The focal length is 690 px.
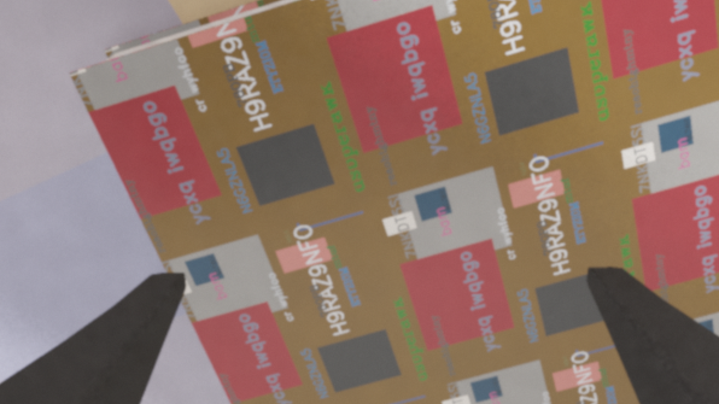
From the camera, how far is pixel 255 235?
0.152 metres

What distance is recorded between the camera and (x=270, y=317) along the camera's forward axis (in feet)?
0.527

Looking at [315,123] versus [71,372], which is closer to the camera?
[71,372]

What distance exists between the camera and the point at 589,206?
151mm

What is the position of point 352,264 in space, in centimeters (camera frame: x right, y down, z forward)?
(-0.1, 1.4, 15.5)

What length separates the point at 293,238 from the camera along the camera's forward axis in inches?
5.99

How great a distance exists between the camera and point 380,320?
0.531 ft

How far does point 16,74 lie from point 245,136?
6.0 cm

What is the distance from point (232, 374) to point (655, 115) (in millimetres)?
113

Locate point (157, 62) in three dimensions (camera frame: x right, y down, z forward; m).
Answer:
(-0.040, -0.027, 0.136)

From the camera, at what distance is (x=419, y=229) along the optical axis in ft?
0.500

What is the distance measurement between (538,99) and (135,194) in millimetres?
87

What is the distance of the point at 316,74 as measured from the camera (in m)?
0.137

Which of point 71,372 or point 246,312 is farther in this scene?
point 246,312

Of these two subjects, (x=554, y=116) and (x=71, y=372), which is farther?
(x=554, y=116)

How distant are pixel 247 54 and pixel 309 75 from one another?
1.3 cm

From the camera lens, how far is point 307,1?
0.432ft
